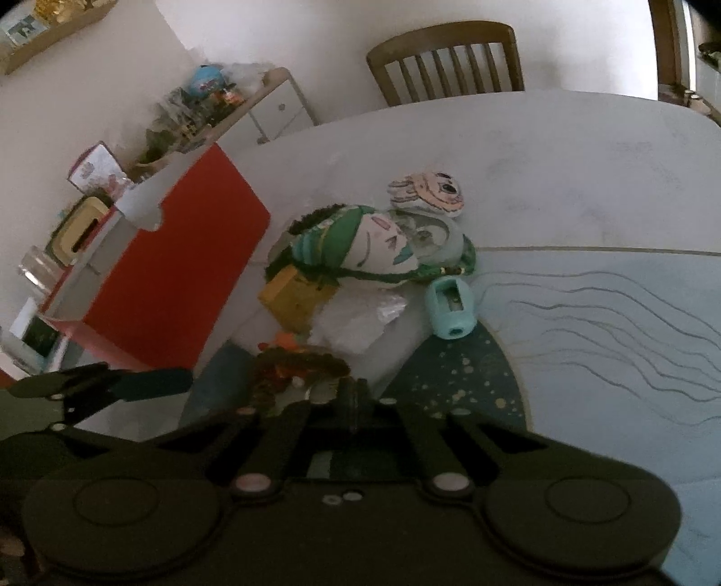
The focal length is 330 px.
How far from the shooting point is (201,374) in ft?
0.84

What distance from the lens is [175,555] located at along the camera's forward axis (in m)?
0.03

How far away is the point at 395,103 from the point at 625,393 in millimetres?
1032

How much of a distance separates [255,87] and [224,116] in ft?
0.65

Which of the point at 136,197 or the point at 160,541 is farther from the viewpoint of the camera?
the point at 136,197

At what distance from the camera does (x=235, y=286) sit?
0.31 meters

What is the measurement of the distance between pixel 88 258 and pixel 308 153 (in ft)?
1.18

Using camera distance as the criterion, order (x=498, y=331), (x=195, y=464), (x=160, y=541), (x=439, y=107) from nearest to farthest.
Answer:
1. (x=160, y=541)
2. (x=195, y=464)
3. (x=498, y=331)
4. (x=439, y=107)

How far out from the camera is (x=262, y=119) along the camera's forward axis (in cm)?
88.8

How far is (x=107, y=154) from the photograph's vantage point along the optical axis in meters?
0.57

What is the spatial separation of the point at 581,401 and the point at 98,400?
26.7 cm

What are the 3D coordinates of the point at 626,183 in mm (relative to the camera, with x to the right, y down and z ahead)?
(219, -100, 188)

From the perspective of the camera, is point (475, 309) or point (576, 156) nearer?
point (475, 309)

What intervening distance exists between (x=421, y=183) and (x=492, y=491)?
0.738 feet

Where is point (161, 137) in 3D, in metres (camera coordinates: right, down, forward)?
(-0.589, -0.522, 0.811)

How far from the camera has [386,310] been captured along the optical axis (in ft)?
0.67

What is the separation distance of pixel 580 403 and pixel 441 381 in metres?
0.08

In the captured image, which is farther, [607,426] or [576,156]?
[576,156]

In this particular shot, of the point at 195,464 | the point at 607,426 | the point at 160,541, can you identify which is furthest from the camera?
the point at 607,426

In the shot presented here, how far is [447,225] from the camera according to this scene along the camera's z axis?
0.21 metres

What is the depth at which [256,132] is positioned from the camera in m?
0.87

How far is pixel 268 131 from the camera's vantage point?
91.4cm

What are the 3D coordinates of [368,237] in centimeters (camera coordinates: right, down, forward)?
(0.8, -3.7, 17.5)
